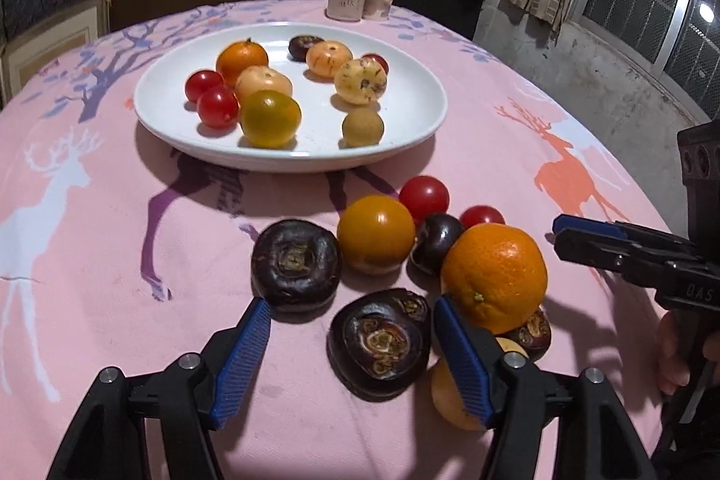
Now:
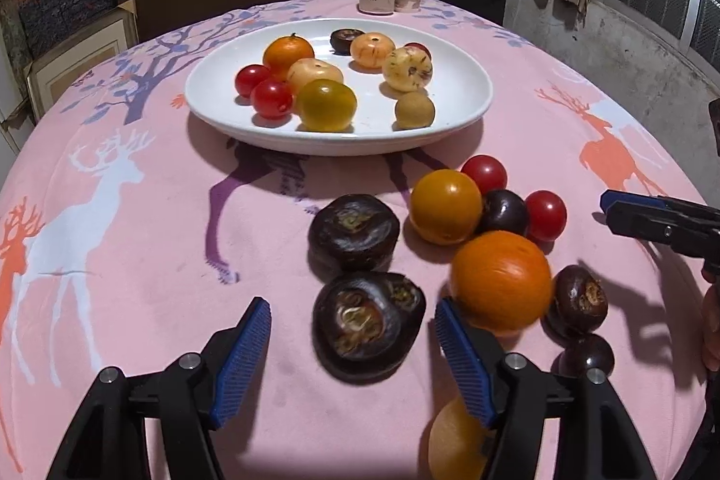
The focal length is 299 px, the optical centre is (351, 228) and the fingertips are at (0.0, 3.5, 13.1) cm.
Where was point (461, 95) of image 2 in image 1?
[413, 111]
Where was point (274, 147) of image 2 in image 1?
[213, 161]
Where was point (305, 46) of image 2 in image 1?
[260, 52]
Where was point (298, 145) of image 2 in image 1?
[235, 160]
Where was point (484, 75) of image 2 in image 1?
[441, 91]
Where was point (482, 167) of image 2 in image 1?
[424, 189]
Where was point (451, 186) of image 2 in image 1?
[380, 214]
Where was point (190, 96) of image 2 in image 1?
[137, 101]
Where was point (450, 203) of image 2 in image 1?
[378, 233]
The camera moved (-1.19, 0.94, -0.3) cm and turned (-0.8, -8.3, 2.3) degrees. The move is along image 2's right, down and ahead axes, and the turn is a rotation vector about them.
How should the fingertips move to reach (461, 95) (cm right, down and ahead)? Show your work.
In image 1: (413, 111)
Lens distortion: too large to triangulate
Depth by eye: about 22.1 cm
Right of the camera: about 9.2 cm
Down from the camera: about -11.1 cm
From the fingertips = (right, down, depth) - fingertips = (9.2, -11.1, 22.1) - (0.0, 3.5, 13.1) = (9.2, -14.6, 9.0) cm
Between the fingers? no
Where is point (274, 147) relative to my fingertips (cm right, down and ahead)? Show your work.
In image 1: (213, 161)
Lens distortion: too large to triangulate
Depth by eye: about 16.2 cm
Right of the camera: about -4.4 cm
Down from the camera: about -4.6 cm
From the fingertips = (right, down, depth) - fingertips = (-4.4, -4.6, 16.2) - (0.0, 3.5, 13.1) = (-4.4, -8.1, 3.1) cm
Between the fingers? no
